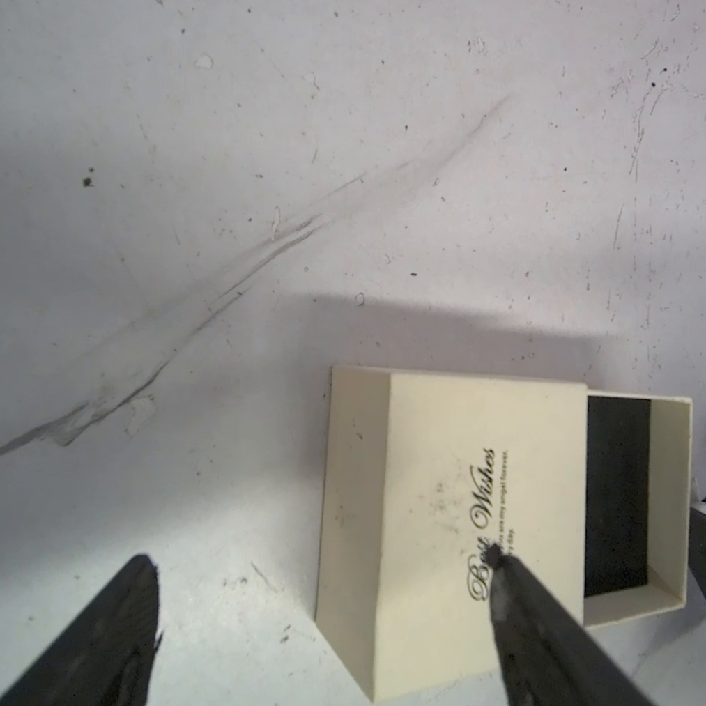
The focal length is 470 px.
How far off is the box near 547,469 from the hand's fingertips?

0.087 meters

